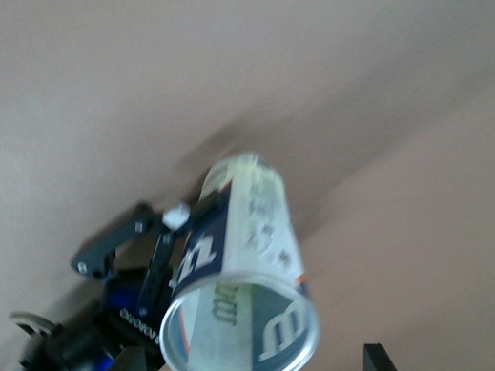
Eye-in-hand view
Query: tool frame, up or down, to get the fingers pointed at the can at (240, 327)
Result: Down
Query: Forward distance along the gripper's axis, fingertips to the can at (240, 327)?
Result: 3 inches
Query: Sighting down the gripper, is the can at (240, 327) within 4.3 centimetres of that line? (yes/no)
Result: Yes
